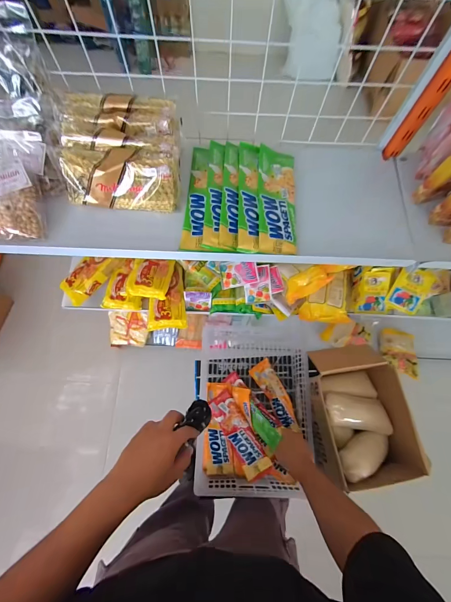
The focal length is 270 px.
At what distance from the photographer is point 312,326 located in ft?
3.834

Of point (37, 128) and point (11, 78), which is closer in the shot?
point (11, 78)

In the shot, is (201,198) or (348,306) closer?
(201,198)

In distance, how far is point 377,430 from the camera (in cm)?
77.0

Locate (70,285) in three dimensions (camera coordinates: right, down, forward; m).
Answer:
(-0.460, -0.045, 0.811)

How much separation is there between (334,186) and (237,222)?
1.111 feet

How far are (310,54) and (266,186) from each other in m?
2.060

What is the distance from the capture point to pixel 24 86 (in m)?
0.486

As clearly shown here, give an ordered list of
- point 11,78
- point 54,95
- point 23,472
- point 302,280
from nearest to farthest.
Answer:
point 11,78, point 54,95, point 302,280, point 23,472

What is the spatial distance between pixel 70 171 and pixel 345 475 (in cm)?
87.9

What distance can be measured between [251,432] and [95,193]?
72.8 cm

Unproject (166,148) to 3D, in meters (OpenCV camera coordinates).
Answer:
(-0.107, -0.276, 0.494)

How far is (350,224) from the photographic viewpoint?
69.7 centimetres

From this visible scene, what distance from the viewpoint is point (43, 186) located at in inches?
20.84

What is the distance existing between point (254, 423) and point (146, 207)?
2.115ft

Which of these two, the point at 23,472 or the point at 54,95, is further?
the point at 23,472

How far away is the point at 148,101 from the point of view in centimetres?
52.6

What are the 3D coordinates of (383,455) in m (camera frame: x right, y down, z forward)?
(0.406, 0.396, 0.699)

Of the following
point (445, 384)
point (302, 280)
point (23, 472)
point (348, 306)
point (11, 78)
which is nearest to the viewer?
point (11, 78)

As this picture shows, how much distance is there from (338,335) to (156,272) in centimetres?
86.5

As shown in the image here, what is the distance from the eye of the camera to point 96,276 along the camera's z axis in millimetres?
794

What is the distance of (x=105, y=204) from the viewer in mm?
536

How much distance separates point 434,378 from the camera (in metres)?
1.683
